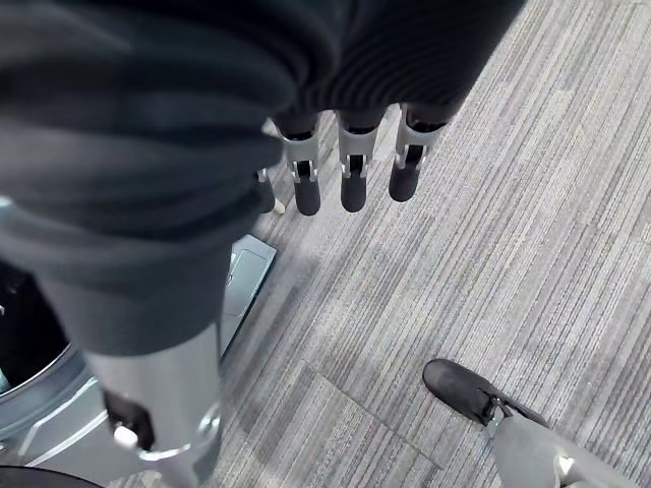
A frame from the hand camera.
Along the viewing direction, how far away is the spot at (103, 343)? 6.4 centimeters or so.
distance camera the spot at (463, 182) It's roughly 65.3 centimeters from the lens.
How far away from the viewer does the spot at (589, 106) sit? I'd estimate 61.7 centimeters.
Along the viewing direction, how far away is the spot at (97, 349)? Looks like 6.5 centimeters.
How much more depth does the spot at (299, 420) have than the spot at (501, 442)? Roughly 17.2 centimeters farther from the camera.
